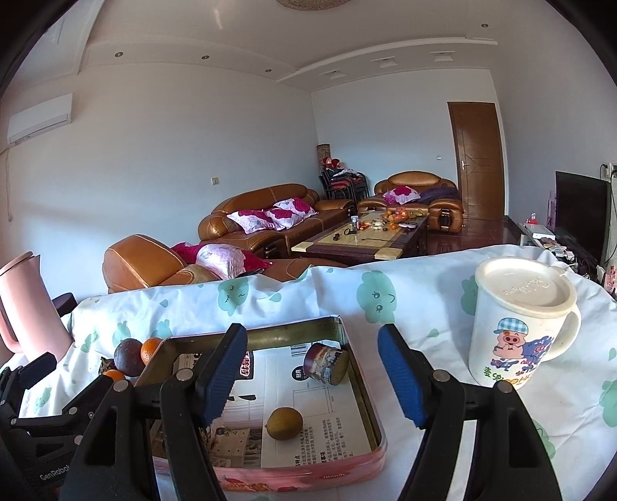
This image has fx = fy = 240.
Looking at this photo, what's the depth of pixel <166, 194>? approx. 213.7 cm
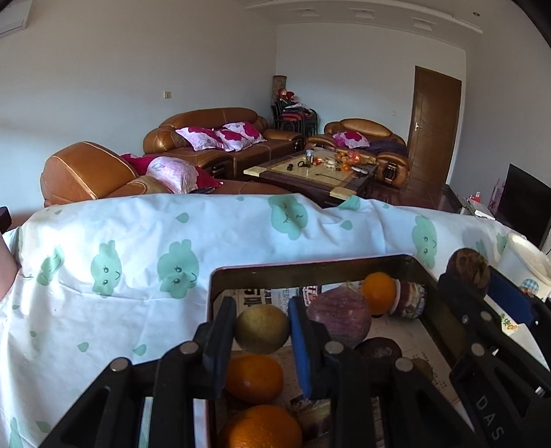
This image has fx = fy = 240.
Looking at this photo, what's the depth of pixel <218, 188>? approx. 145.1 cm
